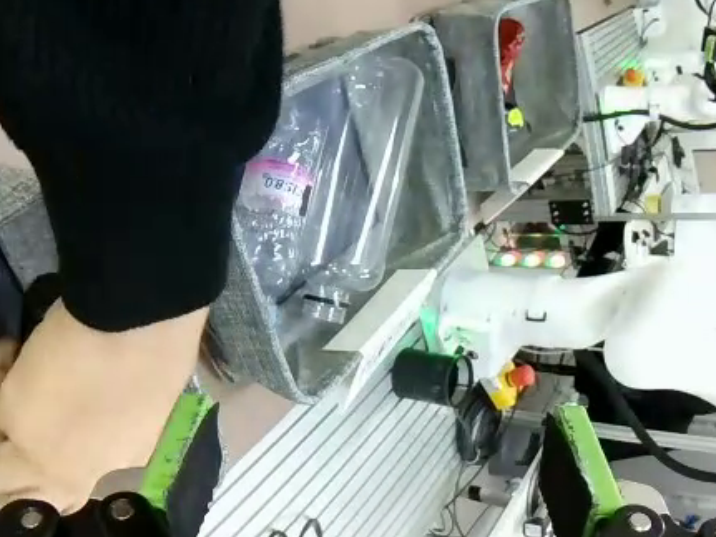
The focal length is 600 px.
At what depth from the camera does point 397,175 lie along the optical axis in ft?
1.960

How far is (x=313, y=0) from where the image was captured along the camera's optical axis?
0.530m

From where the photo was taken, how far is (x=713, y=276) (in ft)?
5.389

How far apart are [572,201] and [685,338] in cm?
126.1

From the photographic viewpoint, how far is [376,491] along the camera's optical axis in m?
0.885

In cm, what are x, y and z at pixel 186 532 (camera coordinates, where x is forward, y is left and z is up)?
(11.3, 3.5, -5.4)

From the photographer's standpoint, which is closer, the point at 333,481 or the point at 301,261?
the point at 301,261

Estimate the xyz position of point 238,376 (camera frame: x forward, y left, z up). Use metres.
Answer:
(0.462, 0.094, -0.085)

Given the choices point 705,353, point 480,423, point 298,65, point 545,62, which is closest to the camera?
point 298,65

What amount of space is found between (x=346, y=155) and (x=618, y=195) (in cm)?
160.2

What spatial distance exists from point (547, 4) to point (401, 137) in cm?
40.2

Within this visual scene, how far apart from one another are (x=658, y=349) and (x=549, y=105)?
0.397 m

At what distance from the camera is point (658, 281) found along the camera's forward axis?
80.3 cm

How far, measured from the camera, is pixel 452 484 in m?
1.086

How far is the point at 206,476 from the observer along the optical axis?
0.129 m

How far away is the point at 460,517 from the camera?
3.579ft

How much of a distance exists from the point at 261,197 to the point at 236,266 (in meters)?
0.090

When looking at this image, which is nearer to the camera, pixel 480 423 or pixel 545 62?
pixel 545 62

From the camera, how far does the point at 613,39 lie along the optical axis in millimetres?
1938

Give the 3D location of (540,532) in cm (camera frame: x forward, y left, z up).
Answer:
(108.6, -36.6, -52.5)

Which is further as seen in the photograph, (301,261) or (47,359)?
(301,261)

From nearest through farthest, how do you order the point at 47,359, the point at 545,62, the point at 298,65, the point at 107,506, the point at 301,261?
the point at 107,506
the point at 47,359
the point at 298,65
the point at 301,261
the point at 545,62

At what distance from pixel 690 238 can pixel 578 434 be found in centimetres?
188.2
